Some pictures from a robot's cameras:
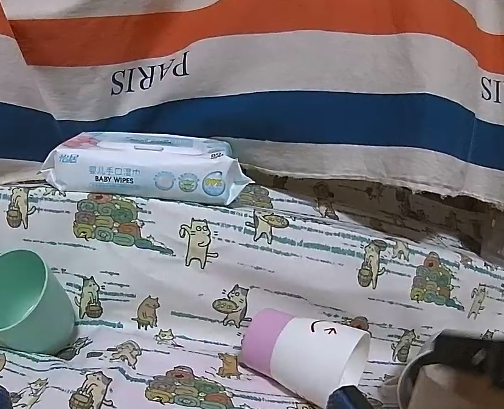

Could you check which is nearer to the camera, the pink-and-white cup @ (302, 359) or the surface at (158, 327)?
pink-and-white cup @ (302, 359)
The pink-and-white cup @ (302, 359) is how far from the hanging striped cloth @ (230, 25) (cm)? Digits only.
38.4
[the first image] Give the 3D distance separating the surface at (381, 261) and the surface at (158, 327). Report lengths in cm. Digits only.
26.7
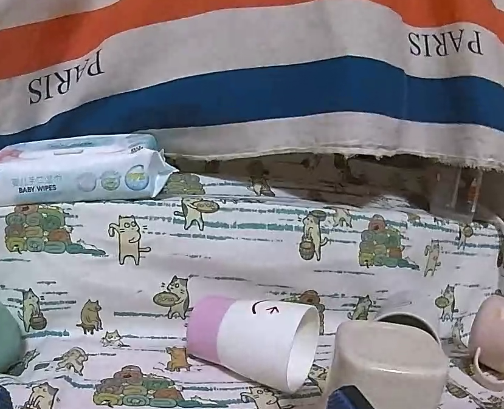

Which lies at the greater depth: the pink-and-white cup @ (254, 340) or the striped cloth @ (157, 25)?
striped cloth
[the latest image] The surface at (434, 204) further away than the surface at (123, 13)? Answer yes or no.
yes
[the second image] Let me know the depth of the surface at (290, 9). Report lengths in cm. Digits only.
41.1
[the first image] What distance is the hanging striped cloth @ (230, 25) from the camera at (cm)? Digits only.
43.2
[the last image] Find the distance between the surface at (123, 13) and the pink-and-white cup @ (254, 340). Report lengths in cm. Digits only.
40.1
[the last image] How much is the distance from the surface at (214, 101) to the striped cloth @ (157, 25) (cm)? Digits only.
11.7
